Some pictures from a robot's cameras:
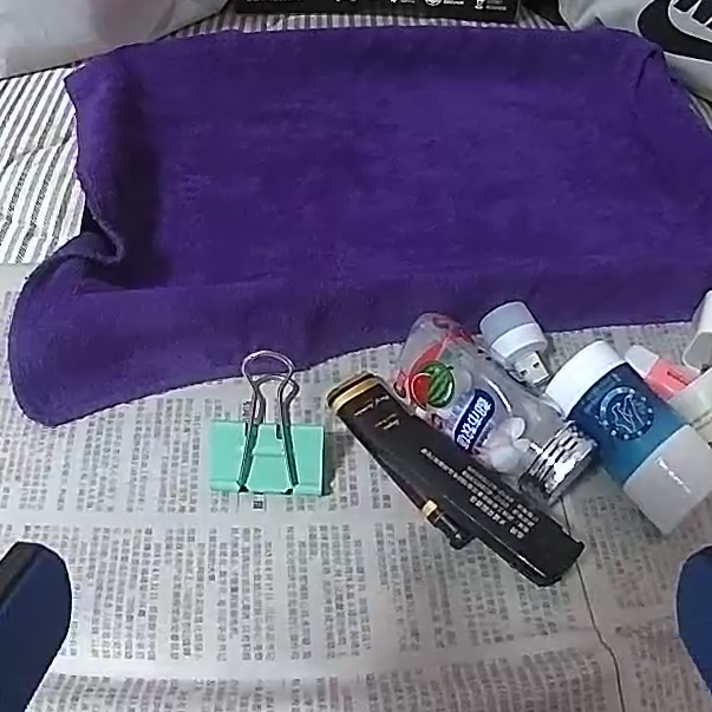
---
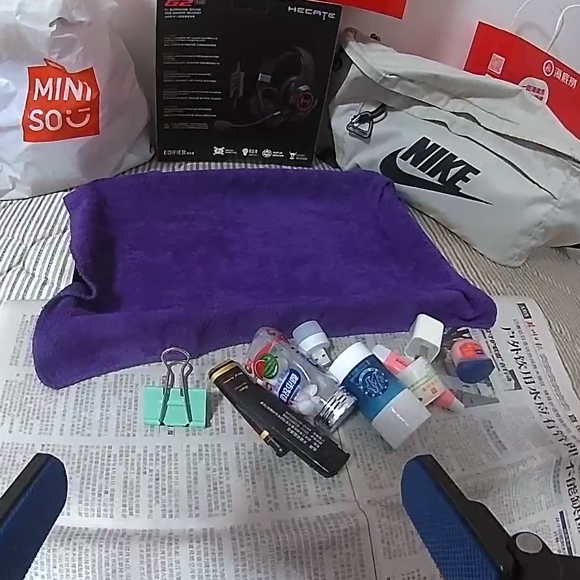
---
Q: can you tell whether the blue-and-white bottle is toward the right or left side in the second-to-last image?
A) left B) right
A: B
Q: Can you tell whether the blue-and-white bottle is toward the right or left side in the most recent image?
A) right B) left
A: A
